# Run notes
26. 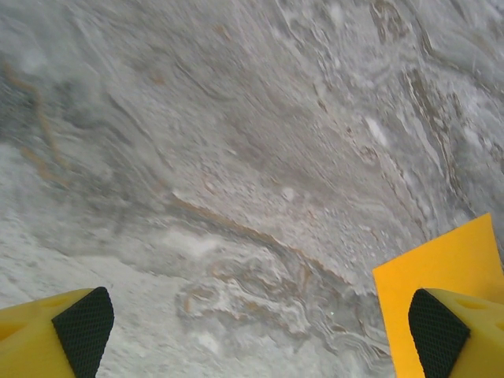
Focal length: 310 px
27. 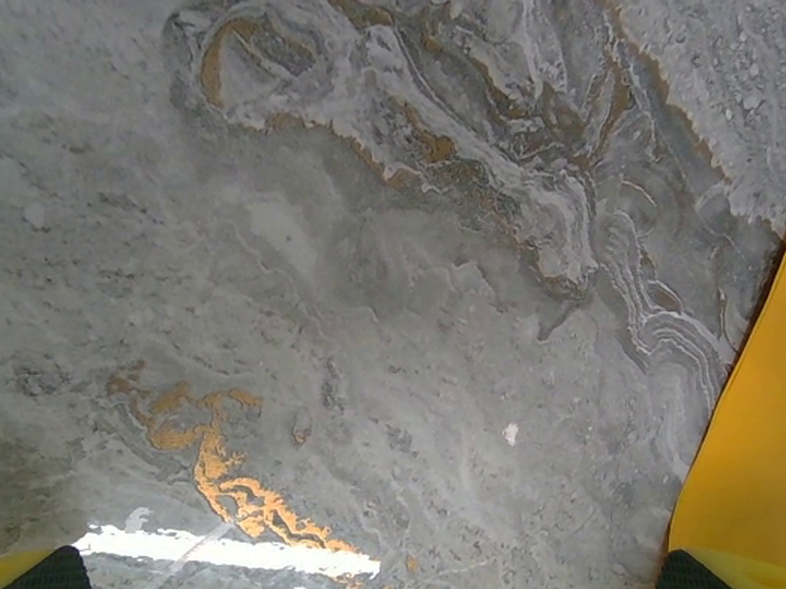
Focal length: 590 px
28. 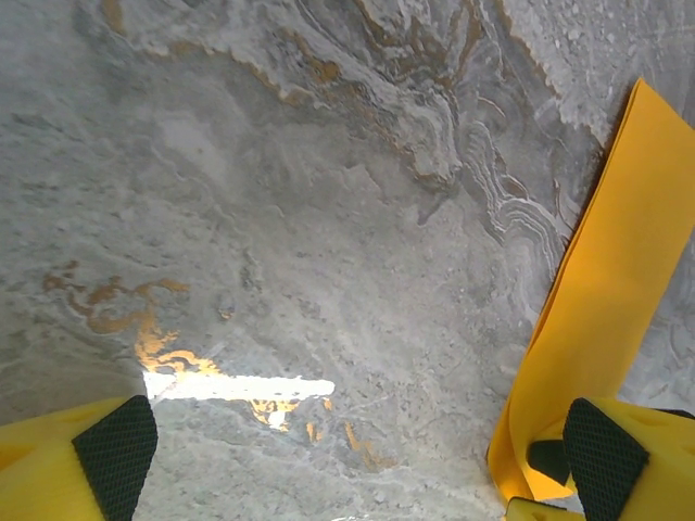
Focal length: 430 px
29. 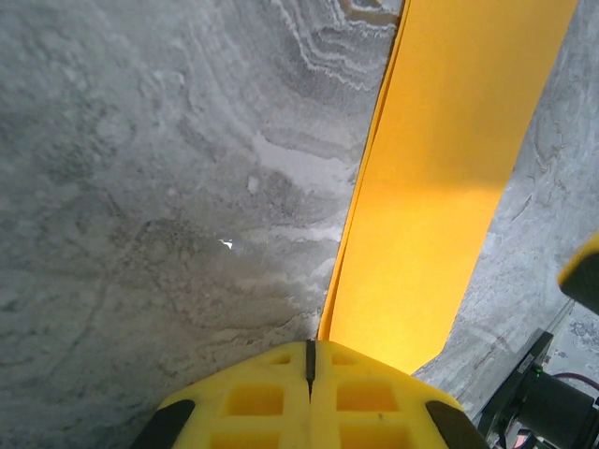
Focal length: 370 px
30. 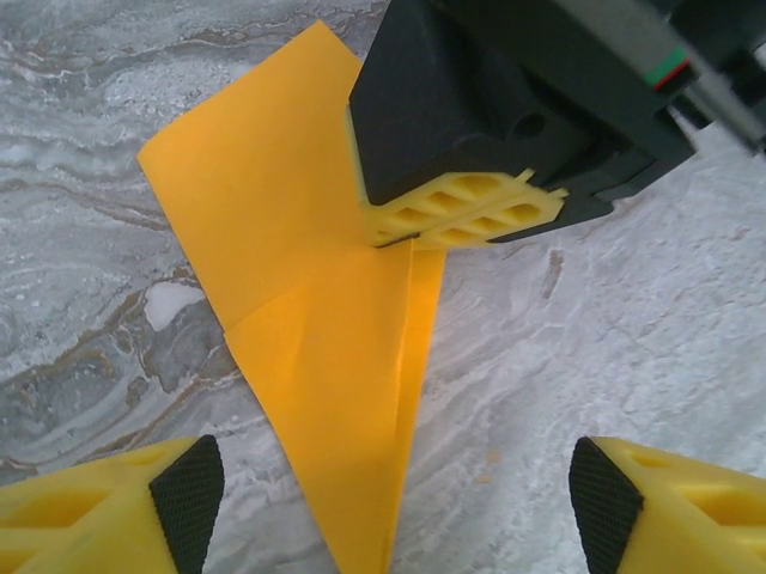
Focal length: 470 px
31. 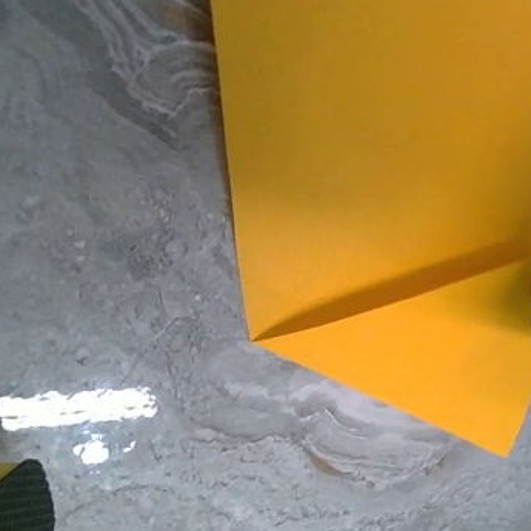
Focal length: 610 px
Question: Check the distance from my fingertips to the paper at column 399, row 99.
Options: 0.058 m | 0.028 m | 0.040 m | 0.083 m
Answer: 0.083 m

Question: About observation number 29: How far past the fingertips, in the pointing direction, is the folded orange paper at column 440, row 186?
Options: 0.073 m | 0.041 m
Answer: 0.041 m

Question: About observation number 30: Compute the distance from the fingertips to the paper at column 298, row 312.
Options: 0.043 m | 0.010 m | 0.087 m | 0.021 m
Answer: 0.087 m

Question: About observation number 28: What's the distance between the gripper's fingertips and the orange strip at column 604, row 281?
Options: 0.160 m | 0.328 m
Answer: 0.160 m

